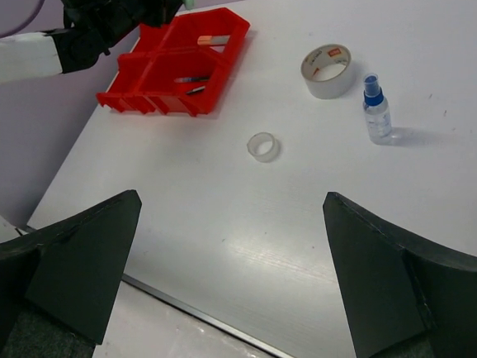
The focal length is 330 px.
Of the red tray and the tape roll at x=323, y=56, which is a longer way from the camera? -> red tray
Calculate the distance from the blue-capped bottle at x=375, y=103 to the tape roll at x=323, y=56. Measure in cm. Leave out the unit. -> 20.6
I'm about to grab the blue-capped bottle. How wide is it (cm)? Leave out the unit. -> 3.0
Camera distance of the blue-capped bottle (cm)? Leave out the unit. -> 40.8
